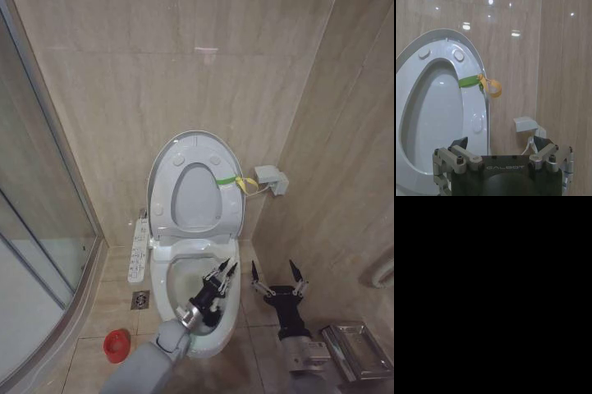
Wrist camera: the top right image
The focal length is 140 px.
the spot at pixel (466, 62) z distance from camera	52.4cm
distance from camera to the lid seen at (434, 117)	52.5cm
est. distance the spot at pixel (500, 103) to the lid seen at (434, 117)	39.7cm
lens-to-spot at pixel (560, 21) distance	62.2cm
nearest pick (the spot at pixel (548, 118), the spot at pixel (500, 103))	the spot at pixel (548, 118)
